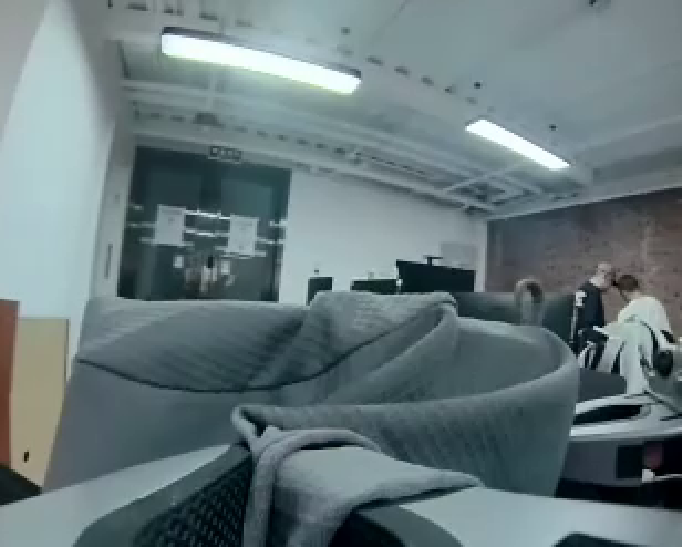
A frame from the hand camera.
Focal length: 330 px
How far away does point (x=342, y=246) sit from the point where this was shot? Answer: 4.28 metres
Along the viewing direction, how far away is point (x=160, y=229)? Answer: 3.43 metres
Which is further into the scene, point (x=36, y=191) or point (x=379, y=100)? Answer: point (x=379, y=100)
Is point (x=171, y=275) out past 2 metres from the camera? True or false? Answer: true
